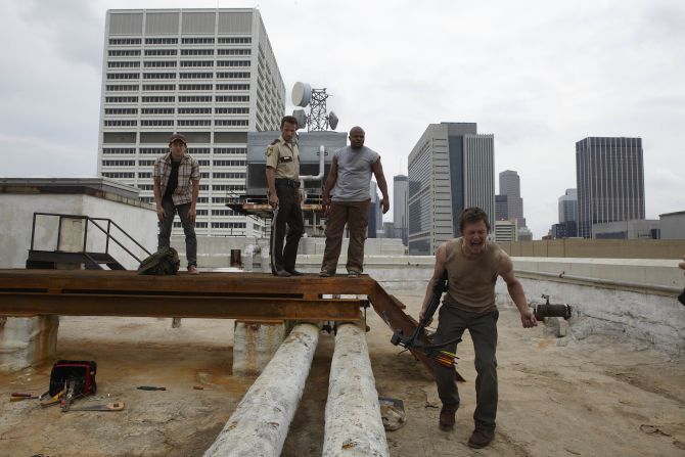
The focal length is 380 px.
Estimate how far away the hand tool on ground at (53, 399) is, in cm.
346.7
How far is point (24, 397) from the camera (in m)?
3.566
